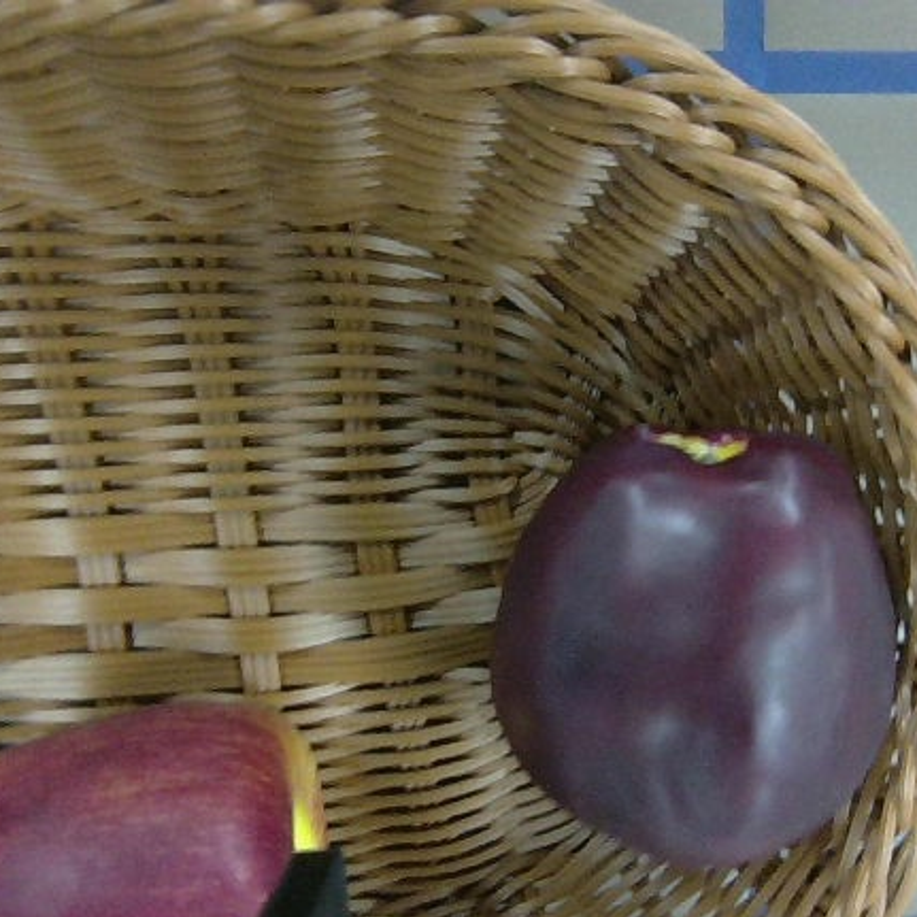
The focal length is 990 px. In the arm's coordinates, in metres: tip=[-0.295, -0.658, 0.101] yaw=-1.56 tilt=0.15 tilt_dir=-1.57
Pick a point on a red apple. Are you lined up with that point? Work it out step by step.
Red apple: at (107, 860)
Spot straight below the gripper: (607, 796)
Error right in the image ≈ -0.091 m
Error up in the image ≈ -0.004 m
Image right, in the arm's axes = (cos(yaw), sin(yaw)) = (cos(-1.56), sin(-1.56)) = (0.011, -1.000)
Image up, in the arm's axes = (-sin(yaw), cos(yaw)) = (1.000, 0.011)
Move = error right · image right + error up · image up = -0.091 · (0.011, -1.000) + (-0.004) · (1.000, 0.011) = (-0.005, 0.091) m
New position = tip + move = (-0.295, -0.658) + (-0.005, 0.091) = (-0.300, -0.567) m
Length of the move = √((-0.005)² + 0.091²) = 0.091 m
Lined up (within 0.02 m)? 0.091 ≥ 0.02, so no
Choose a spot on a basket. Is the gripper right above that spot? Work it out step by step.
Basket: at (273, 292)
Spot straight below the gripper: (607, 796)
Error right in the image ≈ -0.063 m
Error up in the image ≈ 0.101 m
Image right, in the arm's axes = (cos(yaw), sin(yaw)) = (cos(-1.56), sin(-1.56)) = (0.011, -1.000)
Image up, in the arm's axes = (-sin(yaw), cos(yaw)) = (1.000, 0.011)
Move = error right · image right + error up · image up = -0.063 · (0.011, -1.000) + 0.101 · (1.000, 0.011) = (0.100, 0.064) m
New position = tip + move = (-0.295, -0.658) + (0.100, 0.064) = (-0.195, -0.594) m
Length of the move = √(0.100² + 0.064²) = 0.119 m
Lined up (within 0.02 m)? 0.119 ≥ 0.02, so no
